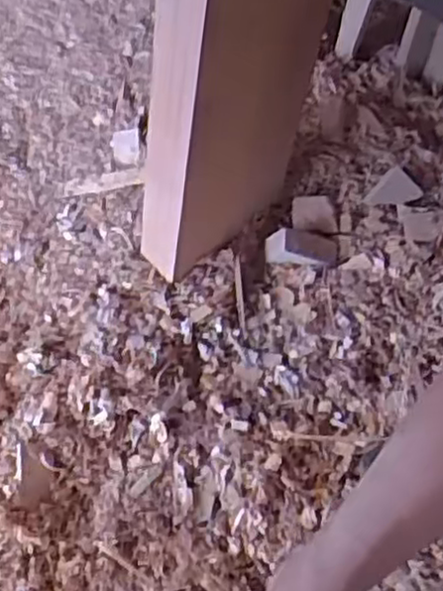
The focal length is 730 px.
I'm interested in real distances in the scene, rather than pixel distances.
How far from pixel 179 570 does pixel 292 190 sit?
36.7 cm

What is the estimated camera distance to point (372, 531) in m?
0.401

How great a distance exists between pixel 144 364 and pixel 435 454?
0.276m

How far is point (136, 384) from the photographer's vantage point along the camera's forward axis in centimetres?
59.8

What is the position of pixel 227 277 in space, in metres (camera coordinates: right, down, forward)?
(0.006, -0.015, 0.657)

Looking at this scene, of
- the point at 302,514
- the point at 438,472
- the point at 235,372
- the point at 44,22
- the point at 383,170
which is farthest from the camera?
the point at 44,22

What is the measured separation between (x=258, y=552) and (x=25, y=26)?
1.945 ft

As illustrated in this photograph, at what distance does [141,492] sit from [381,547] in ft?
0.735

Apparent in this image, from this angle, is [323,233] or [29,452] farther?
[323,233]

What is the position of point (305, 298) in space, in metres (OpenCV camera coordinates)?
(0.074, 0.004, 0.640)

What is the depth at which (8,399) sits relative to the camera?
0.605 meters

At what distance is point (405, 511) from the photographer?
401 millimetres

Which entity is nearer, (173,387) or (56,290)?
(173,387)

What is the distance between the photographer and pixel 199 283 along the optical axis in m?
0.653

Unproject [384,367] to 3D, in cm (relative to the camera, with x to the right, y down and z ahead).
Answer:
(13.9, 6.2, 61.8)

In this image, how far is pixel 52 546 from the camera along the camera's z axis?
1.779ft

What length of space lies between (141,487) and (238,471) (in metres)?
0.078

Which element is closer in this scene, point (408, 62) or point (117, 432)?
point (117, 432)

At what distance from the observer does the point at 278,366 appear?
621mm

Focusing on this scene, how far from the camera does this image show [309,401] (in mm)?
609

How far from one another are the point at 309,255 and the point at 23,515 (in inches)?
12.52

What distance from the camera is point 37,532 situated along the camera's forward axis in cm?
54.3

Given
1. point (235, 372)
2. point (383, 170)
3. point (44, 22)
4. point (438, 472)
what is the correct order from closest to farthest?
point (438, 472)
point (235, 372)
point (383, 170)
point (44, 22)
